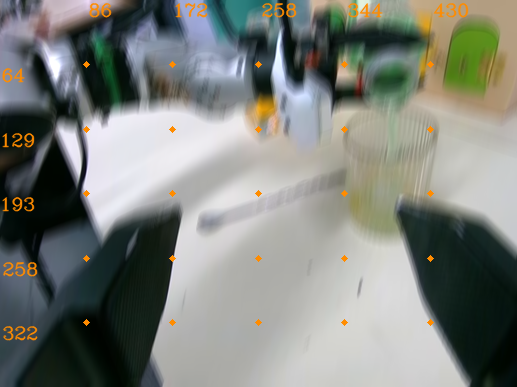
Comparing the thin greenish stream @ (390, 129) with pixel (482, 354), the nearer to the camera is pixel (482, 354).
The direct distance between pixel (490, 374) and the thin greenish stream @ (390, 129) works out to 23.5 centimeters.
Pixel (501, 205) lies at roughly 27.4 centimeters from the camera.
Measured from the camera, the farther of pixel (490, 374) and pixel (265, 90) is pixel (265, 90).
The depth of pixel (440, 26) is 35.7 centimeters.
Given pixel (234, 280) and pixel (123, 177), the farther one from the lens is pixel (123, 177).
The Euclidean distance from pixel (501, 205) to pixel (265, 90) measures 23.1 centimeters.
